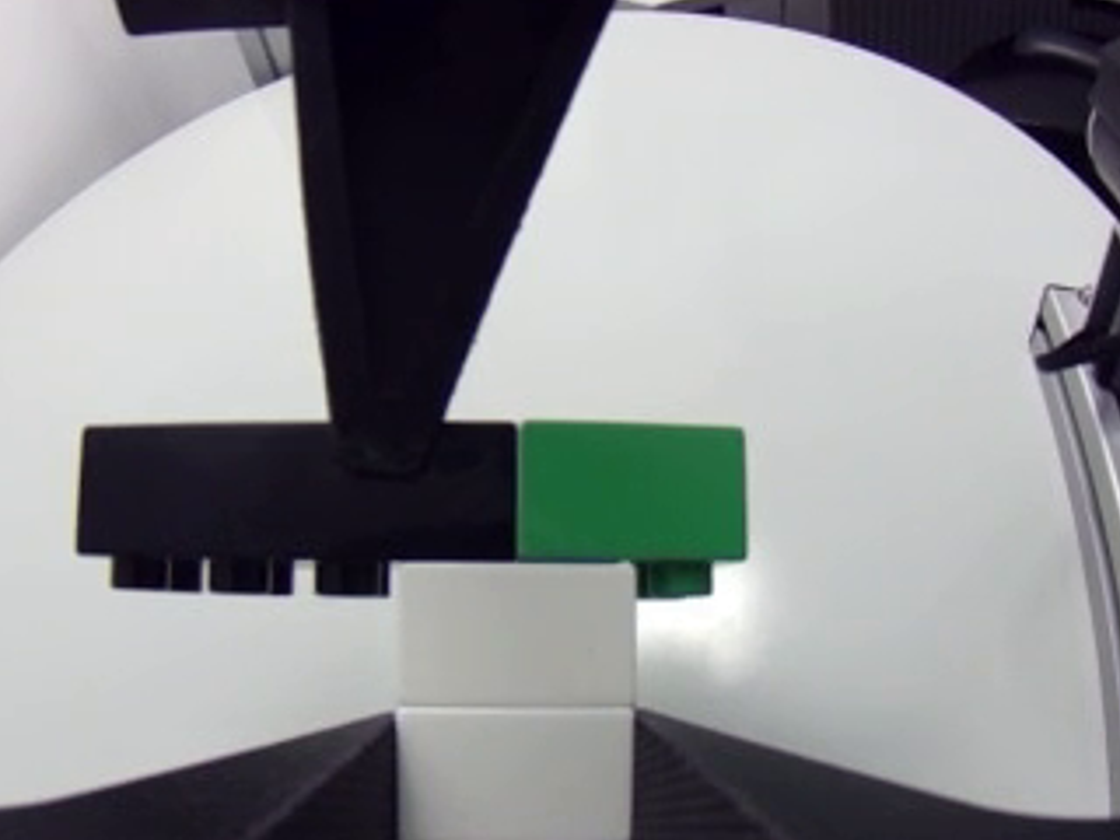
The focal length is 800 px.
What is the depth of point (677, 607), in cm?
28.4
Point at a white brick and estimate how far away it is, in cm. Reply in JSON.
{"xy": [516, 663], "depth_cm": 10.4}
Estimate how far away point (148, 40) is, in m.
0.840
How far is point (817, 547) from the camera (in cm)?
28.6
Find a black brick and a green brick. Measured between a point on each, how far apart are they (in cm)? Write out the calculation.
Black brick: at (295, 502), depth: about 10.7 cm
Green brick: at (635, 488), depth: about 10.8 cm
Difference in the image plane: about 4.7 cm
Depth difference = 10.8 - 10.7 = 0.1 cm
Distance = sqrt(difference in the image plane^2 + depth difference^2) = sqrt(4.7^2 + 0.1^2) = 4.7 cm
